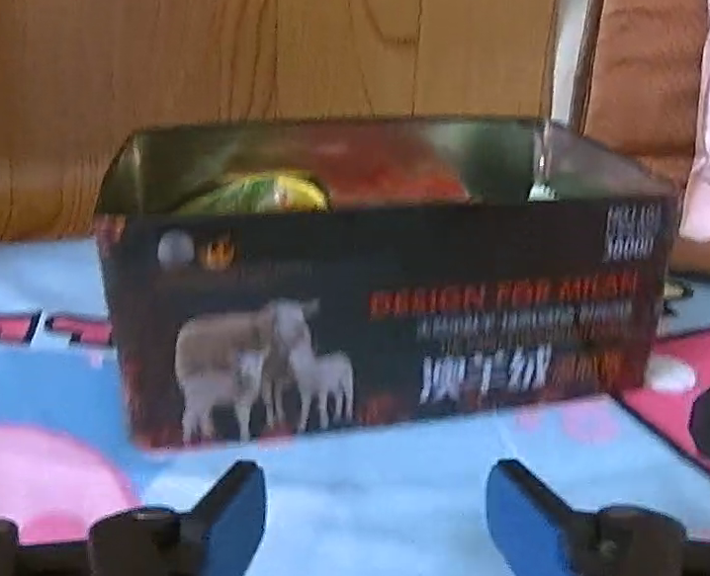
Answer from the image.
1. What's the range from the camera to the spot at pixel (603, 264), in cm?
24.4 cm.
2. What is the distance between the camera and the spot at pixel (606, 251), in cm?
24.2 cm.
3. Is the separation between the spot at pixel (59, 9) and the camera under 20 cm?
Nope.
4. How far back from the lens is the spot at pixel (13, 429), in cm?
24.5 cm.
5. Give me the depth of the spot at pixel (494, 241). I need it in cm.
23.1 cm.
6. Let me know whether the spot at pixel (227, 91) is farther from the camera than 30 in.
Nope.
